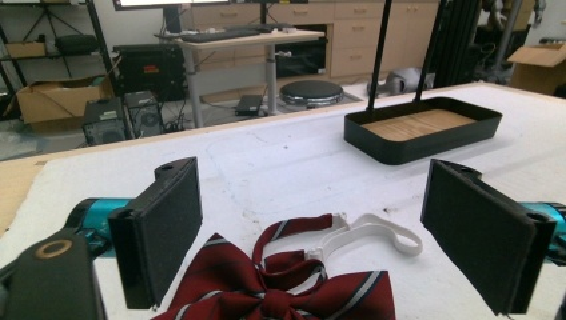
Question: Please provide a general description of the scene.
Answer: A bow tie with an attached neck strap lies on a pale work surface between two dark gripper jaws, and a shallow tray with a tall, thin handle stands farther back. Behind the work surface is a cluttered room containing a desk, wooden drawers, cardboard boxes and assorted equipment.

Question: Distance from camera: which is greater, point (x=108, y=48) or point (x=357, y=262)? Return JSON.
Answer: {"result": "point (x=108, y=48)"}

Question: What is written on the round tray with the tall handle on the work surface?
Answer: The tray is rectangular with rounded corners, and no writing is visible on it.

Question: How much is the distance from the white plastic strap near (x=382, y=220) to point (x=64, y=123) in feet? No need to be exact. Return JSON.
Answer: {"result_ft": 8}

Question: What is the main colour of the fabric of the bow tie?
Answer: The fabric is mainly dark red.

